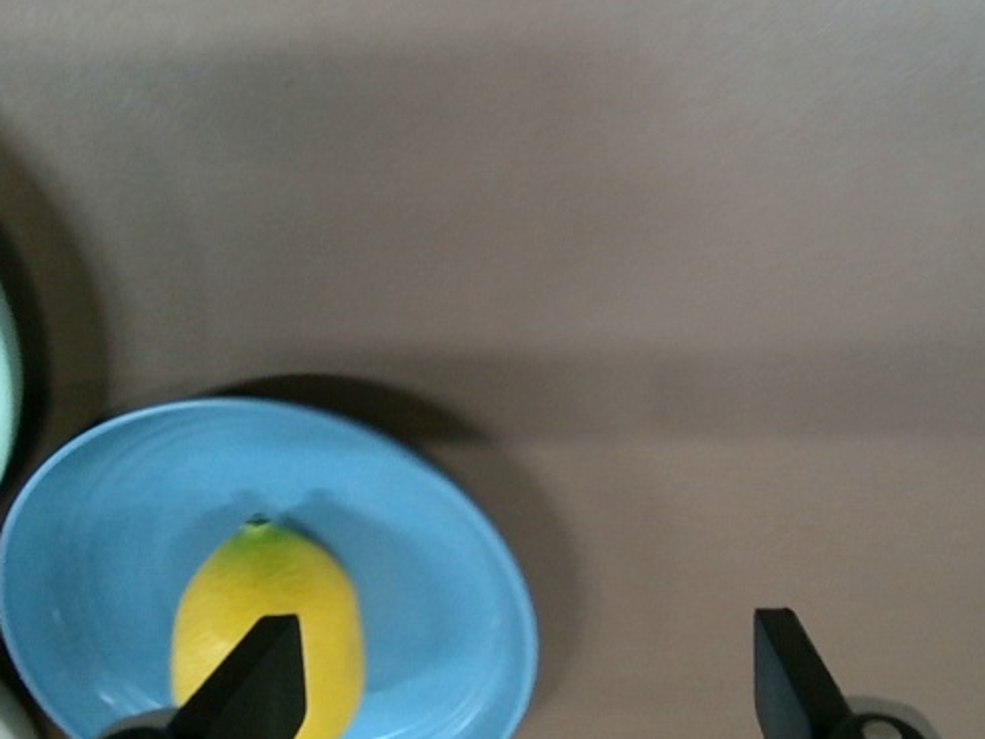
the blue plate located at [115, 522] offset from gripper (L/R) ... Left 16.3 centimetres.
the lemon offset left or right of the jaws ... Left 9.4 centimetres.
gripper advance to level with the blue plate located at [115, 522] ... 12.2 centimetres.
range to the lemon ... 25.5 centimetres.
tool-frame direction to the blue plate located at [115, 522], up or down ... Down.
